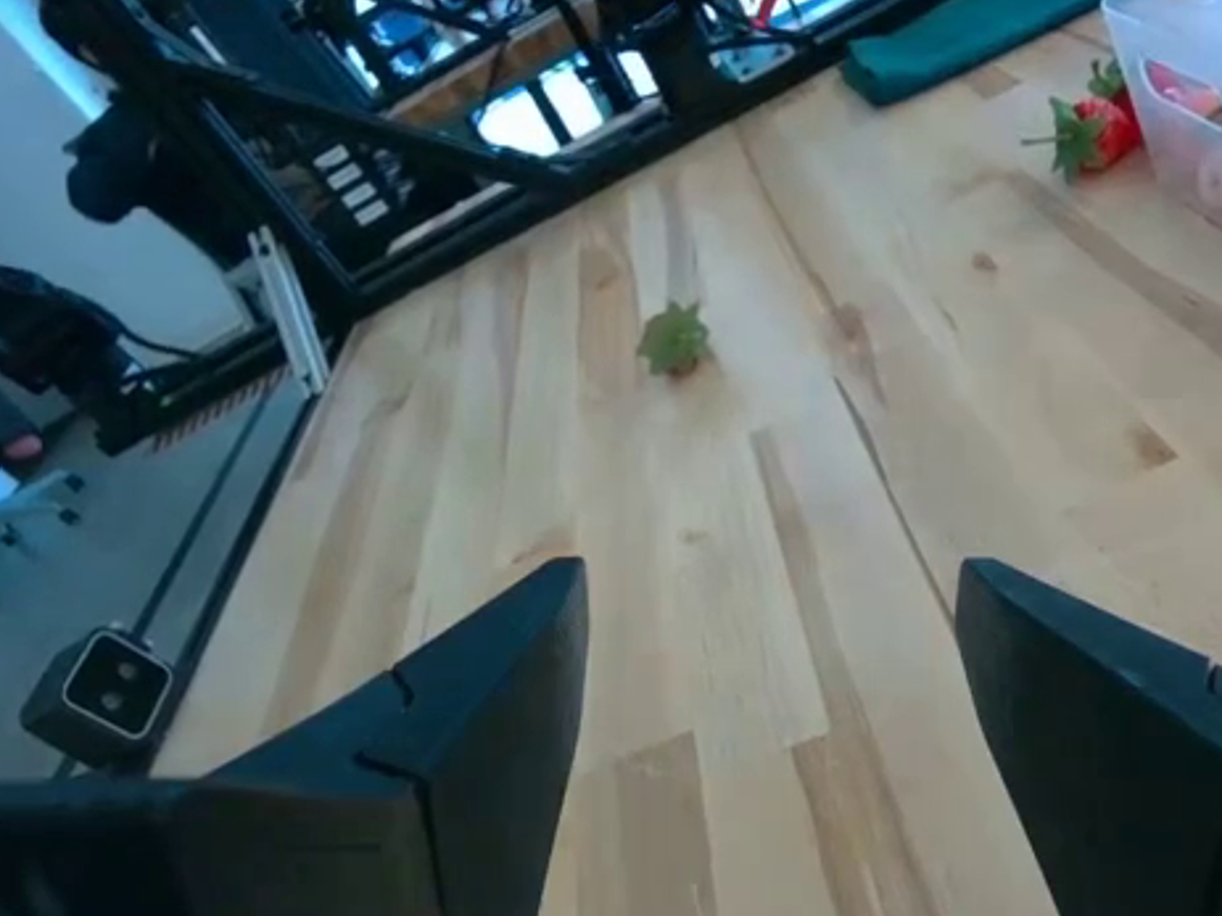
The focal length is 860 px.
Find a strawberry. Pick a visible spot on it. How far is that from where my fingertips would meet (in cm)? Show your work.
Where the fingertips would meet: pixel (802, 598), depth ≈ 10.9 cm
Strawberry: pixel (1096, 133), depth ≈ 39.3 cm
Forward = object depth − fingertip depth = 39.3 − 10.9 = 28.4 cm
Right of the fingertips ≈ 16.3 cm
Down from the fingertips ≈ -16.5 cm
Total distance = √(forward² + right² + down²) = √(28.4² + 16.3² + (-16.5)²) = 36.7 cm
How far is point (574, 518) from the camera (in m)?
0.39
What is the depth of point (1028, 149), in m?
0.45
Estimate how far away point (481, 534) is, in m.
0.42
